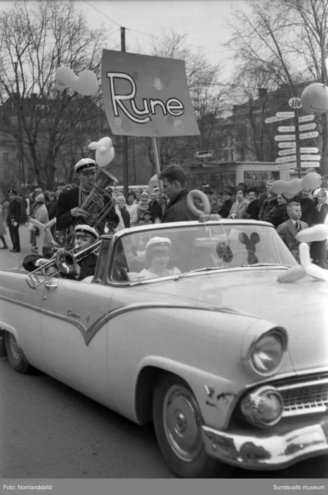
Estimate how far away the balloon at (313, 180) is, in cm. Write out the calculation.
Edges: (302, 181), (321, 181)
Real size ≈ 22.4 cm
Apparent size = 321 − 302 = 19 px
Focal length ≈ 620 px
Distance = focal length × real size / apparent size = 620 × 22.4 / 19 = 730.9 cm
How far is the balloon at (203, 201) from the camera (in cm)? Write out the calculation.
Edges: (199, 190), (199, 217)
Real size ≈ 20.7 cm
Apparent size = 217 − 190 = 27 px
Distance = focal length × real size / apparent size = 620 × 20.7 / 27 = 475.3 cm
